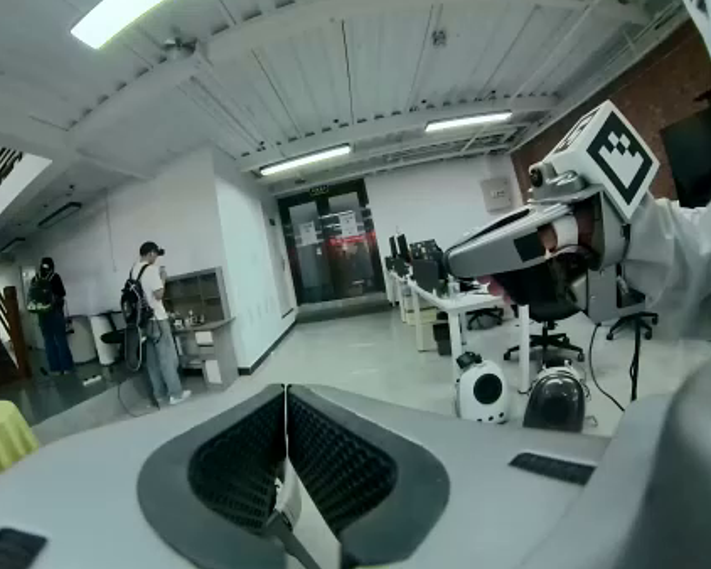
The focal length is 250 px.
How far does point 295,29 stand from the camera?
46.26 inches

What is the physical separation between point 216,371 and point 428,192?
479.1cm

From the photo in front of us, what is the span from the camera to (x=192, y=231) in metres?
2.53

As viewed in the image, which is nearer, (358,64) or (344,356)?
(358,64)

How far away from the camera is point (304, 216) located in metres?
4.91

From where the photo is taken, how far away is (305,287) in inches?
199.55

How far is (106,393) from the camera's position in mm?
1612

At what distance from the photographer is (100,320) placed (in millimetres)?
2234

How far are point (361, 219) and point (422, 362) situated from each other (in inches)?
124.12

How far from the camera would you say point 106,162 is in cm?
173.7

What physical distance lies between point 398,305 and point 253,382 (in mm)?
3273

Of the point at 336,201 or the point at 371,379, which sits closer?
the point at 371,379

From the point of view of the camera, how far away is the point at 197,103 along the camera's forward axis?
1729mm

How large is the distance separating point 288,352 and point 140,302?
204.5 centimetres

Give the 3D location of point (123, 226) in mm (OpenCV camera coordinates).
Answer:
(-3152, -767, 2510)

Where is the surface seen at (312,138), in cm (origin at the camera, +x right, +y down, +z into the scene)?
(-51.8, -200.9, 313.2)

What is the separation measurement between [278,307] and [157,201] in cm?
247.1

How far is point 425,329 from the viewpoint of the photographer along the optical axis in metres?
3.41

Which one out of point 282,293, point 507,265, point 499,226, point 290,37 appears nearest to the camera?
point 507,265

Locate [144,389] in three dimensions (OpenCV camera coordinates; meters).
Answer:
(-2.222, 1.246, 2.081)

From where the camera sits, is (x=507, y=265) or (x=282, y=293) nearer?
(x=507, y=265)

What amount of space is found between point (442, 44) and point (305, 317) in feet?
15.52

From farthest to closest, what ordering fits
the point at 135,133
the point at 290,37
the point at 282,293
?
the point at 282,293
the point at 135,133
the point at 290,37
